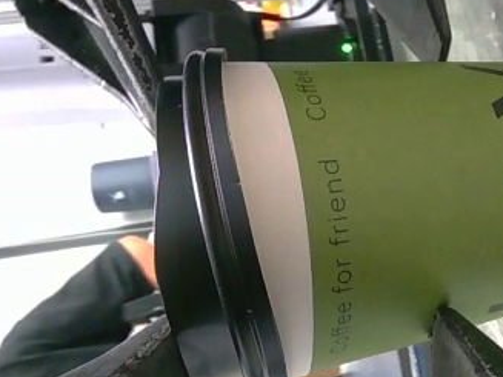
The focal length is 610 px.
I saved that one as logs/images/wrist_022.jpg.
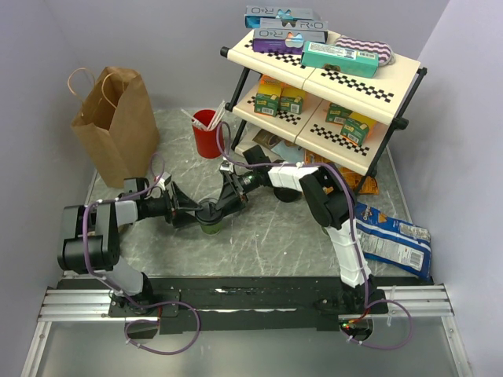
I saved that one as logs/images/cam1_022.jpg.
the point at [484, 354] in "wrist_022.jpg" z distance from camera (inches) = 3.9
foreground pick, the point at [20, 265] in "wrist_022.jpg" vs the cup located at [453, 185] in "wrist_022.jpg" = cup located at [453, 185] in "wrist_022.jpg"
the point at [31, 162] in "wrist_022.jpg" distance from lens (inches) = 110.1
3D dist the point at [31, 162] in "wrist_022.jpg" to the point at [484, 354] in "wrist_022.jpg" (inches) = 113.1
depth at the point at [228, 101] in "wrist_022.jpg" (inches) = 5.0
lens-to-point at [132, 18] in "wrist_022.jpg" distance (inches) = 6.0
